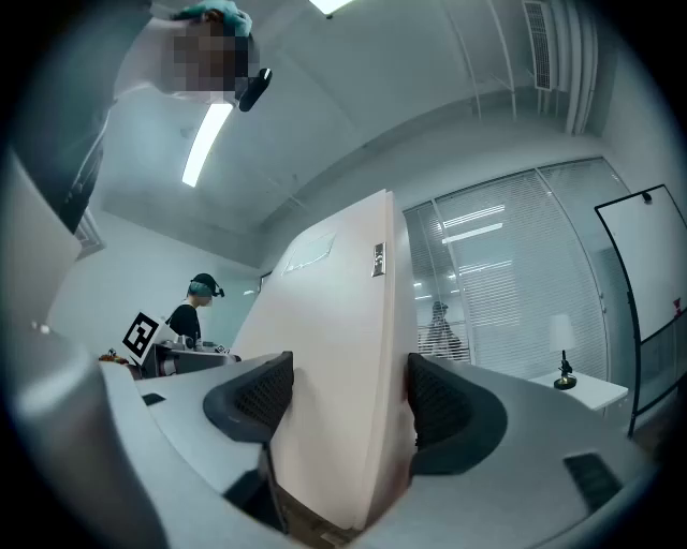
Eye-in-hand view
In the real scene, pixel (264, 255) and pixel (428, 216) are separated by 3014 millimetres, point to point.
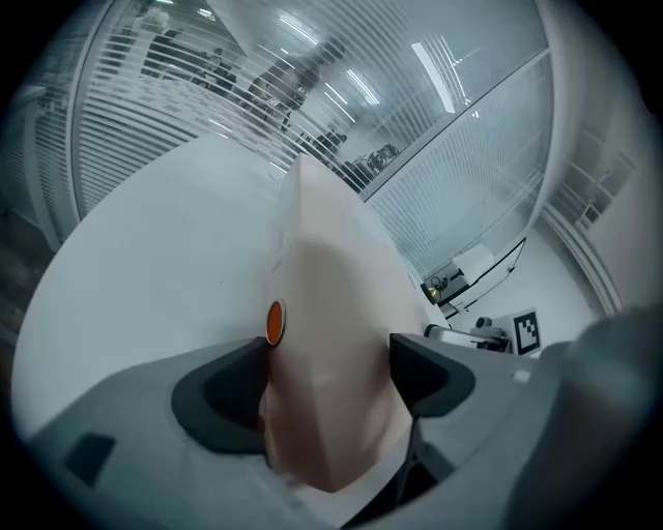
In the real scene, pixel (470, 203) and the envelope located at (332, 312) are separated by 1087 millimetres, point to point.
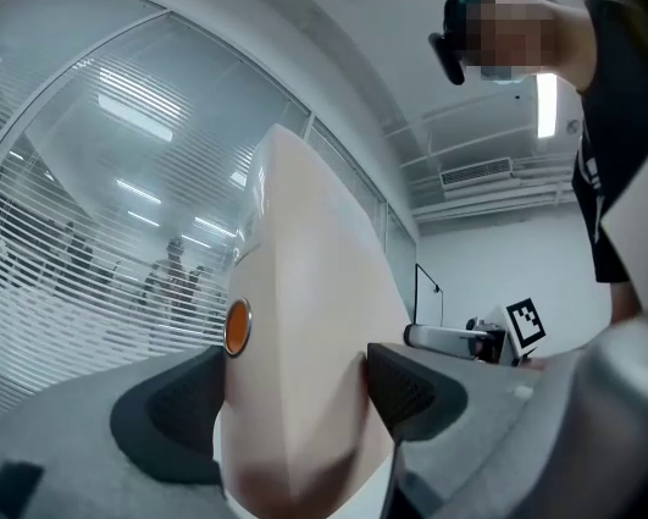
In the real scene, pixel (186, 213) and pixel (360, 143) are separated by 1536 millimetres, point to point.
